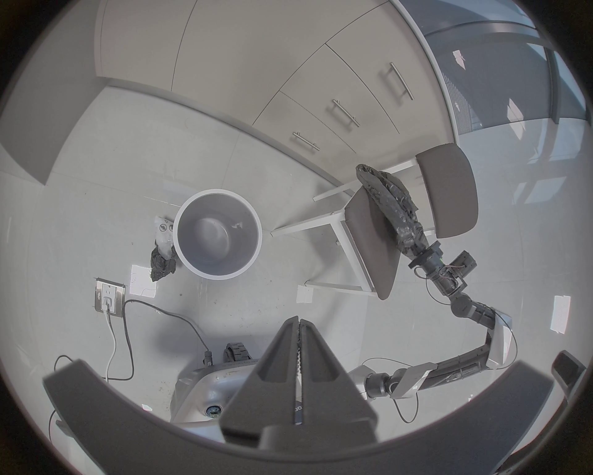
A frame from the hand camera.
how far is the spot at <269, 291> from the spot at <426, 160> in real life Answer: I'd say 0.846 metres.
Depth of the spot at <356, 117> from the viewer? Answer: I'd estimate 0.491 metres.
How do the spot at <368, 353> and the spot at <426, 160> compare, which is closer to the camera? Answer: The spot at <426, 160> is nearer the lens.
Of the spot at <304, 105> and the spot at <393, 151>, which is a longer way from the camera? Answer: I think the spot at <393, 151>.
Estimate how far from the lens the spot at <324, 252> is. Answer: I'd estimate 0.972 metres.
Distance of the spot at <269, 291> from the lens? Answer: The camera is 0.713 metres from the spot at <269, 291>.
